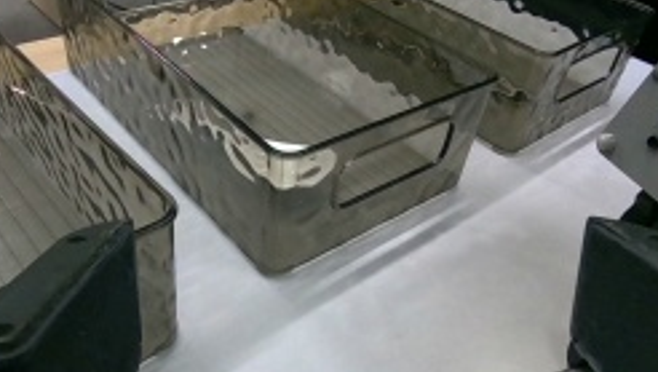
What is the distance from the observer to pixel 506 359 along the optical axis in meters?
0.264

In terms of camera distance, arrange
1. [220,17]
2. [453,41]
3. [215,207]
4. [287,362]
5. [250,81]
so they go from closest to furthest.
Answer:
[287,362] < [215,207] < [453,41] < [250,81] < [220,17]

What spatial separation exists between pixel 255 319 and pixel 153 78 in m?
0.139

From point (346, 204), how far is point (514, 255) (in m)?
0.103

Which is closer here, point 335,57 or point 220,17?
point 335,57

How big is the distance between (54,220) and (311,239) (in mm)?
134

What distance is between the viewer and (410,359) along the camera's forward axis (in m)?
0.257

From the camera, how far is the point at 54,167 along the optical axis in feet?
0.988

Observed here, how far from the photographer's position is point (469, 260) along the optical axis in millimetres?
314

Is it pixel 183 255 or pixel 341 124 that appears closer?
pixel 183 255

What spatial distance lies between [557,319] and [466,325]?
0.160 ft

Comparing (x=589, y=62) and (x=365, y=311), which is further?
(x=589, y=62)

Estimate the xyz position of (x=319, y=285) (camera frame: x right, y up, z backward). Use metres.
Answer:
(-0.005, -0.049, -0.286)

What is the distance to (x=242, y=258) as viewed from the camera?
294mm

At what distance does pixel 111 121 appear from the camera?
375mm

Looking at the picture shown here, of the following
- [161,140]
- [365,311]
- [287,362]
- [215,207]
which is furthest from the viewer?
[161,140]

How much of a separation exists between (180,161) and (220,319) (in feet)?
0.323

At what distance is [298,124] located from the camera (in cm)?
39.6

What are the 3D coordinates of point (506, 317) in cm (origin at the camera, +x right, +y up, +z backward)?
(8.7, -6.5, -28.5)

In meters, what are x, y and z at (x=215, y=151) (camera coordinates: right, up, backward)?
(-0.055, 0.017, -0.279)

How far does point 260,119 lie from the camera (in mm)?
396

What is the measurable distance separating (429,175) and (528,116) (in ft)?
0.331

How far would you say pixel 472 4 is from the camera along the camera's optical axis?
1.806 ft
